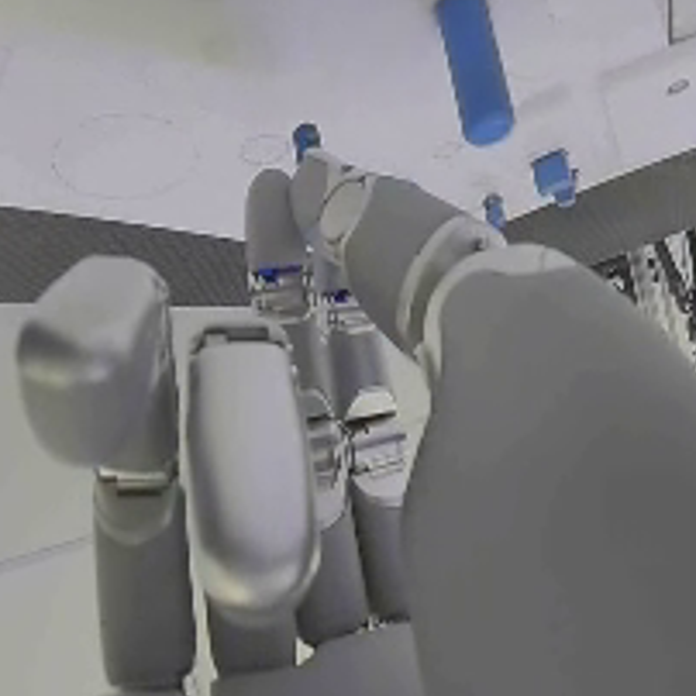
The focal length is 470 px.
### So which is further, the point at [191, 284] or the point at [563, 32]?
The point at [191, 284].

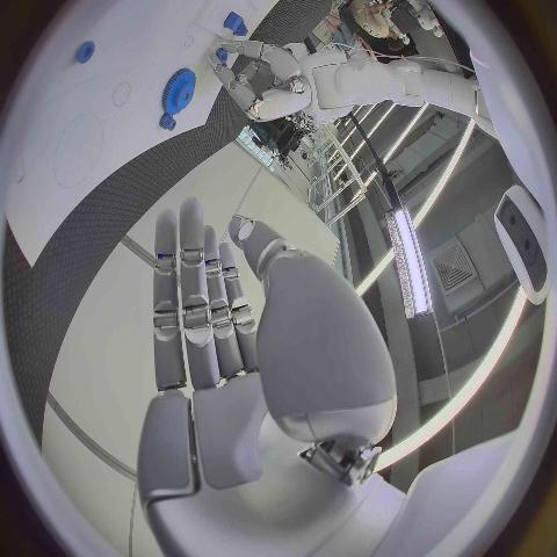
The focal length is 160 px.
### So which is further, the point at [188, 124] or the point at [254, 199]?
The point at [254, 199].

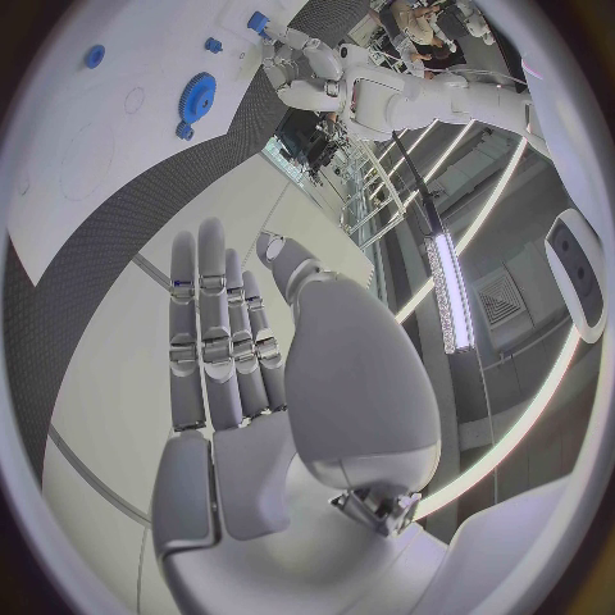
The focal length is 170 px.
### So which is further, the point at [419, 256] or the point at [162, 178]?
The point at [419, 256].

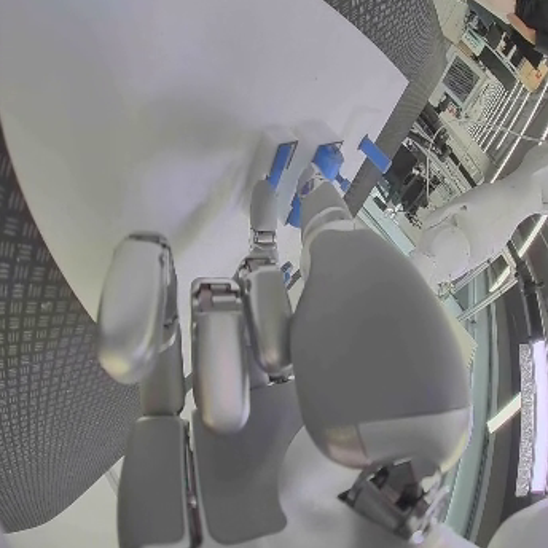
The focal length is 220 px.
### So which is further, the point at [316, 75] or the point at [182, 128]?
The point at [316, 75].

